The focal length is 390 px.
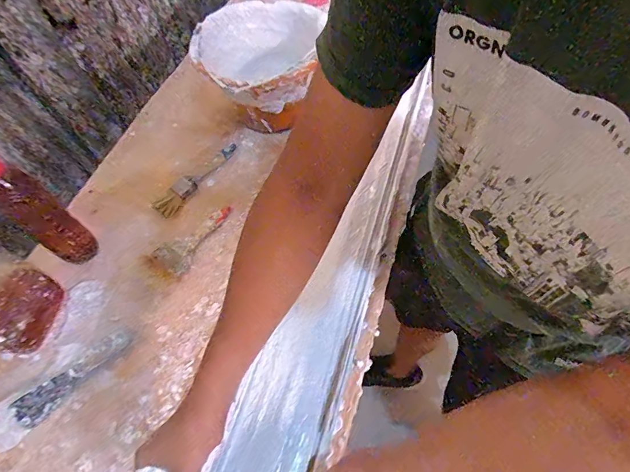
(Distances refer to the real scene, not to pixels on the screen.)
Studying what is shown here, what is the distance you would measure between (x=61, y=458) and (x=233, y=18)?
768 mm

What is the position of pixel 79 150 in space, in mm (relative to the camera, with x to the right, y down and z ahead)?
(-770, -281, 1286)

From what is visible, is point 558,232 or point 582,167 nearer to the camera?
point 582,167

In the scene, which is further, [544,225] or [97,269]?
[97,269]

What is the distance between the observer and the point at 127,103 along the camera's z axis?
56.24 inches

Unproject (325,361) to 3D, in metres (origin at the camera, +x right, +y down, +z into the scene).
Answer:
(0.014, 0.168, 0.515)

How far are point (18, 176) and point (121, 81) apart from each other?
47.6 centimetres

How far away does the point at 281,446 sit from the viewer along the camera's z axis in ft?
1.519

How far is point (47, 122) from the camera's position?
1.173m

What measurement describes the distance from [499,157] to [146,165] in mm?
689

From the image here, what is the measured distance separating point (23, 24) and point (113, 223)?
710mm

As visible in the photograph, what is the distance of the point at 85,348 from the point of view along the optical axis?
0.595 meters

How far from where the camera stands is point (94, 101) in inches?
51.12

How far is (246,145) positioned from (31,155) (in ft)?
2.598

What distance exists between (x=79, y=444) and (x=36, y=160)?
0.971 m

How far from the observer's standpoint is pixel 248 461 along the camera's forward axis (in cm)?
45.9

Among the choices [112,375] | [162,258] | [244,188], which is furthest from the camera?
[244,188]

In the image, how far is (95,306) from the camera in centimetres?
62.7

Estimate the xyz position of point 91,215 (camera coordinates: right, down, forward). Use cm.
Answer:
(-40.4, -3.7, 71.0)

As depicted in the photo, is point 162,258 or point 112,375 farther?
point 162,258

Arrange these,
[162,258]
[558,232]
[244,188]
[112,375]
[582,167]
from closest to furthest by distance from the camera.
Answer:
[582,167]
[558,232]
[112,375]
[162,258]
[244,188]

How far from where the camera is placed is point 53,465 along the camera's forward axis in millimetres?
512

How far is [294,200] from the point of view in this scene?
1.256ft
